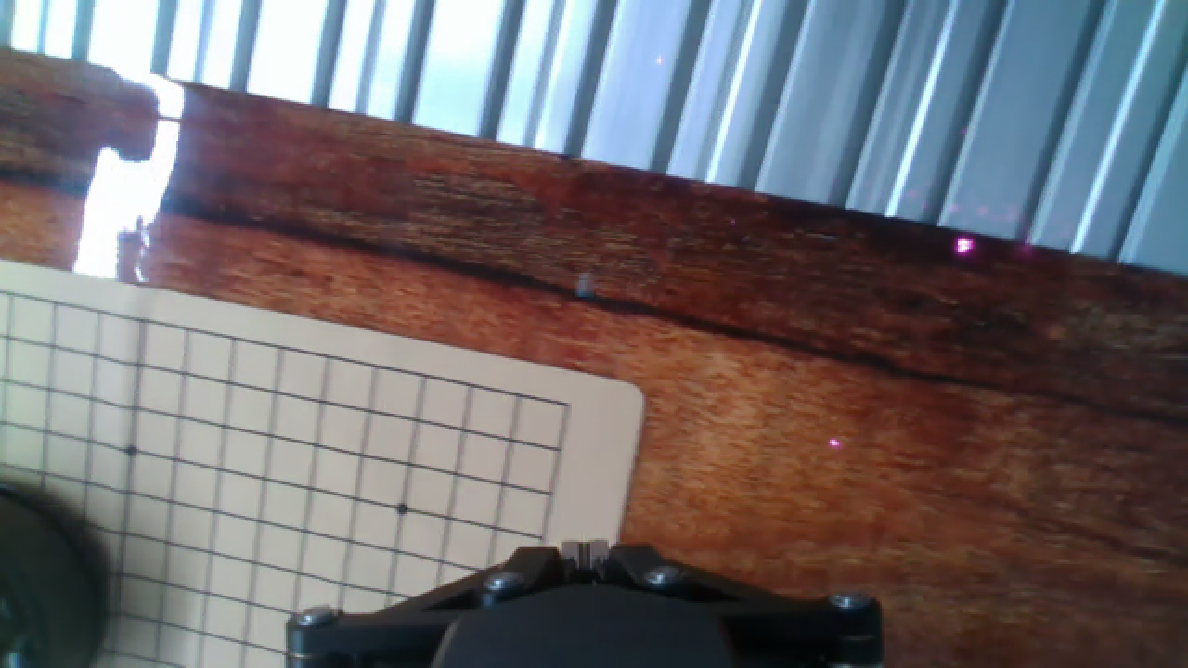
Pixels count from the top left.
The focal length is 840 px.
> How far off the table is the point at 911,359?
Its height is 0.0cm.
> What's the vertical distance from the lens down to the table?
The camera is at 38.3cm.
